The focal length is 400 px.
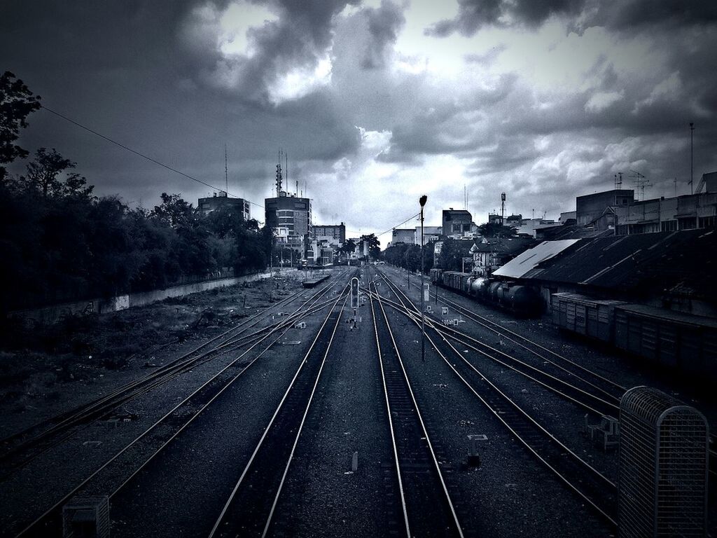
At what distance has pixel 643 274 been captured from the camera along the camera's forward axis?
2220 centimetres

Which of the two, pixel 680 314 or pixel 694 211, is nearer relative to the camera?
pixel 680 314

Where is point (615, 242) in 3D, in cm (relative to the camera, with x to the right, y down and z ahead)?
(1921, -196, 2967)

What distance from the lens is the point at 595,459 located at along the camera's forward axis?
9.82 metres

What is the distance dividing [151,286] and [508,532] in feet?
133

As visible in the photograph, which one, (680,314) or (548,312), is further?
(548,312)

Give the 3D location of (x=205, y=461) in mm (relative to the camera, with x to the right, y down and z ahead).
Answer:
(-3804, 4796, 9883)

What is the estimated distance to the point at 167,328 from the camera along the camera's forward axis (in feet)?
92.1

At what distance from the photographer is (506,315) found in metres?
33.3

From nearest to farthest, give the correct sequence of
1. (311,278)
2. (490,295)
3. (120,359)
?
(120,359), (490,295), (311,278)

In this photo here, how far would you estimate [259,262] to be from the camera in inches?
2763

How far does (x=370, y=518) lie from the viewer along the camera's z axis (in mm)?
7770

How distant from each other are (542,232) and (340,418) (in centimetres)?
5962

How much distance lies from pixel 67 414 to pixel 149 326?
1542 cm

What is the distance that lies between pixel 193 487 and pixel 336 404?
5.70m

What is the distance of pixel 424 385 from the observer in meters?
15.7

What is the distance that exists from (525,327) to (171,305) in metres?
32.4

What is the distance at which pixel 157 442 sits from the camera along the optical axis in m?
10.9

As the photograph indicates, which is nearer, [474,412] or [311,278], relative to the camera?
[474,412]

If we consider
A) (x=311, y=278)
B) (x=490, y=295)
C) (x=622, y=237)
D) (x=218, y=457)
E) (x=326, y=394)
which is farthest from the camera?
(x=311, y=278)

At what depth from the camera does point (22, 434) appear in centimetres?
1134

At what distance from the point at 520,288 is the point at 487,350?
11.6 metres

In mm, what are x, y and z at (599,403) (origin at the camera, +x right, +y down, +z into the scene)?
(8127, 4531, 13430)
